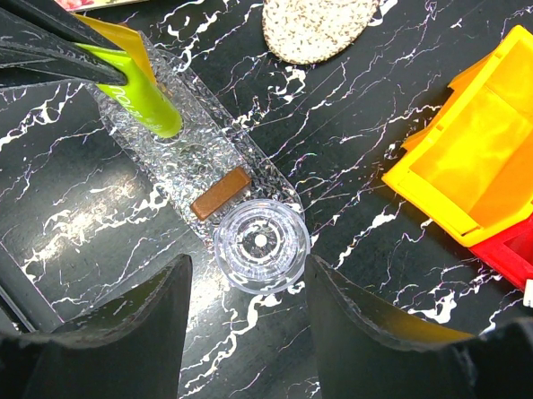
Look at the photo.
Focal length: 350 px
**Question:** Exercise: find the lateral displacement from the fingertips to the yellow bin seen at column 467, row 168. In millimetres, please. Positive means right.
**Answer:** +248

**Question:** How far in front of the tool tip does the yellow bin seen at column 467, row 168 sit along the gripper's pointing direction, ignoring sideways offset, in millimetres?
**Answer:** 221

